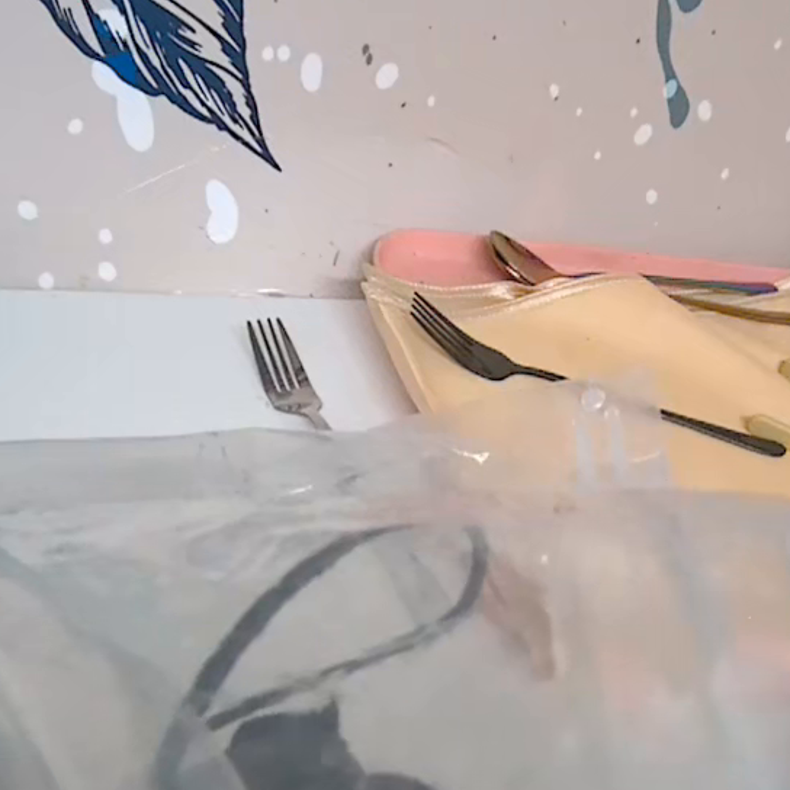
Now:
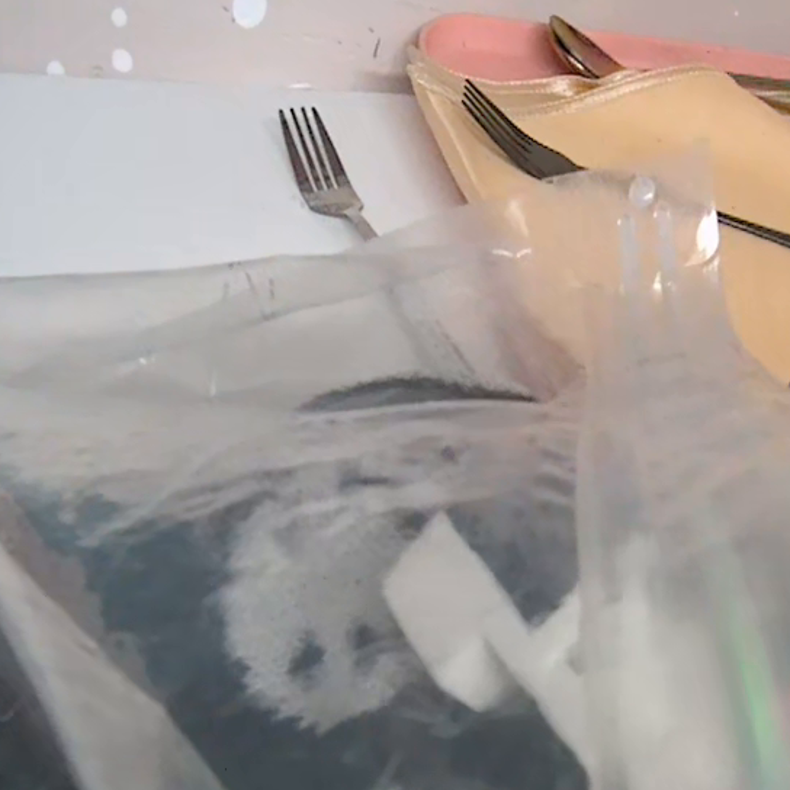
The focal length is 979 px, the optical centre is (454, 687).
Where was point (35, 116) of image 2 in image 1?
[26, 327]
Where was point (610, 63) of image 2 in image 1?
[545, 270]
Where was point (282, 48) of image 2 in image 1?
[251, 259]
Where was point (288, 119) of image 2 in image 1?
[255, 330]
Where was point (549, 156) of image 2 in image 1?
[490, 355]
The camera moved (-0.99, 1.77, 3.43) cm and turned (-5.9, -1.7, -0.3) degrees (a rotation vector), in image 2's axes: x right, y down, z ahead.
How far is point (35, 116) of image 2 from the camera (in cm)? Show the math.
Same point in image 1: (26, 327)
Lens distortion: small, but non-square pixels can throw off triangulation
Depth by eye ≈ 39.0 cm
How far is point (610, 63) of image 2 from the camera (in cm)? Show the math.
Same point in image 1: (545, 270)
Lens distortion: small, but non-square pixels can throw off triangulation
Depth by eye ≈ 49.3 cm
